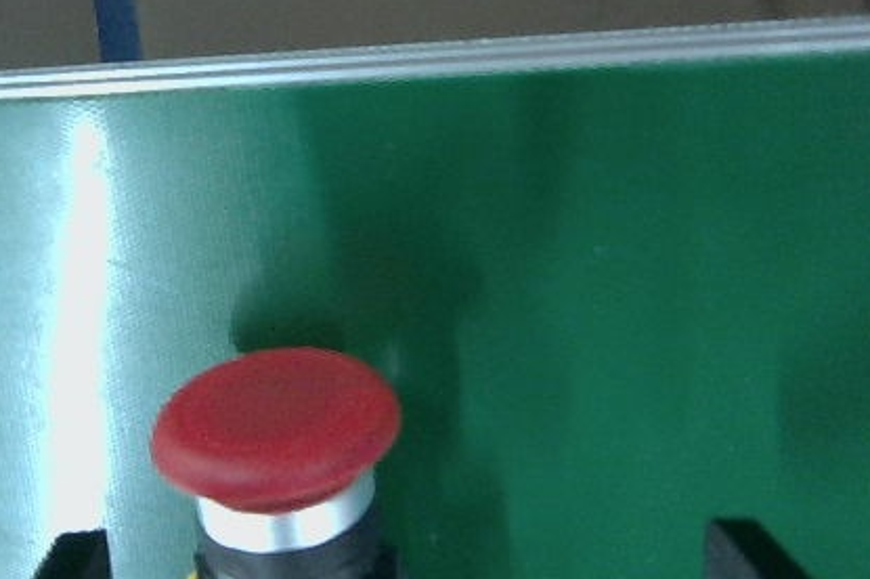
On the wrist cam picture, the red button at column 275, row 429 is away from where the fingers aim, vertically, by 2.3 centimetres up.
Relative to the jaws, the side-to-side position of the red button at column 275, row 429 is 2.0 centimetres left.
